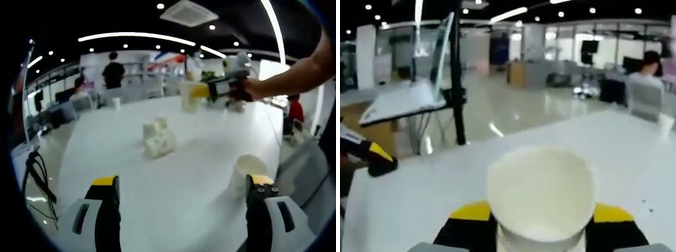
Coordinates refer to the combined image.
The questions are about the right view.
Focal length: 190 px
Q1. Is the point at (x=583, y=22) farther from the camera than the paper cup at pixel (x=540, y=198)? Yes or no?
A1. Yes.

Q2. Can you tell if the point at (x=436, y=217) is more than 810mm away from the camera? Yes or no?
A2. No.

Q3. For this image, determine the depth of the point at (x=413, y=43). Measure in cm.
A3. 548.3

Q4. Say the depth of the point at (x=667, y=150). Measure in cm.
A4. 50.4

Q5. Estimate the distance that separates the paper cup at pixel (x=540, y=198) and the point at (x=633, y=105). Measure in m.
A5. 2.205

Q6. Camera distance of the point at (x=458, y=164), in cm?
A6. 50.3

